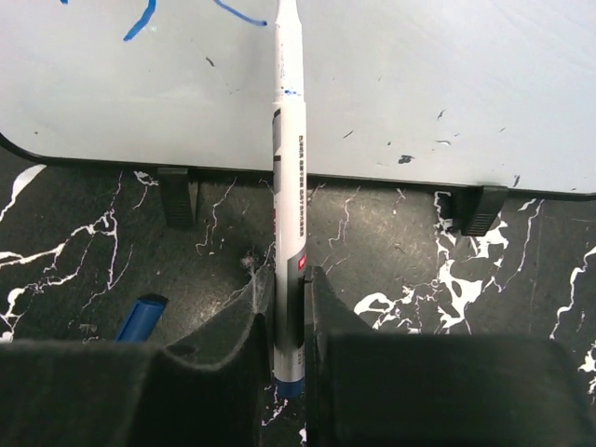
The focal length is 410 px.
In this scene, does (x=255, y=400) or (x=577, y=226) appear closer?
(x=255, y=400)

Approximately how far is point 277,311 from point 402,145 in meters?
0.094

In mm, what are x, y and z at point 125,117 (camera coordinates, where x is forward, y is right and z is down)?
(167, -70, -43)

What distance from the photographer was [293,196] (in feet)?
0.393

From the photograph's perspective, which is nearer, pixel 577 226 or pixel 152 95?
pixel 152 95

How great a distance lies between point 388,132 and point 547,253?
0.132 metres

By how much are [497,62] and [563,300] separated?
0.517 feet

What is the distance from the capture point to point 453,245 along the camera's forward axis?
0.223 metres

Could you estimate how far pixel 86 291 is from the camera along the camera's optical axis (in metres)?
0.213

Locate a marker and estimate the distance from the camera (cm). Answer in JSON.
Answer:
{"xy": [290, 186], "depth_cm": 11.9}

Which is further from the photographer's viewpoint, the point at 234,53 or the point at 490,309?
the point at 490,309

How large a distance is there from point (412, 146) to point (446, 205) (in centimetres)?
6.2

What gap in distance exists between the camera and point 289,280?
0.126m

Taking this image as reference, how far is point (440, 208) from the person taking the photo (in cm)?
22.3

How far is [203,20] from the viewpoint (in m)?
0.132

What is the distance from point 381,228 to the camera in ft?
0.725

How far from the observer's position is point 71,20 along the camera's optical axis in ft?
0.438

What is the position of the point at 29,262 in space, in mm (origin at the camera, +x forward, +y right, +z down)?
(212, -139, 20)
